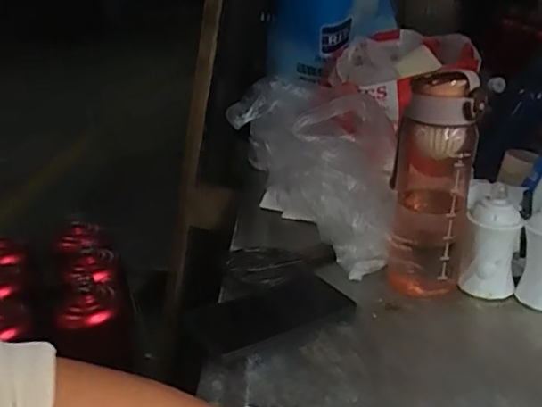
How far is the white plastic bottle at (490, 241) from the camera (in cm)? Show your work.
Edges: (499, 182), (485, 299)
Real size ≈ 12.6 cm
Size in the image = √((499 - 485)² + (299 - 182)²) = 118 px
Focal length ≈ 570 px
Depth = focal length × real size / size in the image = 570 × 12.6 / 118 = 60.9 cm
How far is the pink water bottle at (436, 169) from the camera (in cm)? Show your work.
Edges: (449, 69), (414, 296)
Real size ≈ 24.2 cm
Size in the image = √((449 - 414)² + (296 - 69)²) = 230 px
Depth = focal length × real size / size in the image = 570 × 24.2 / 230 = 60.0 cm
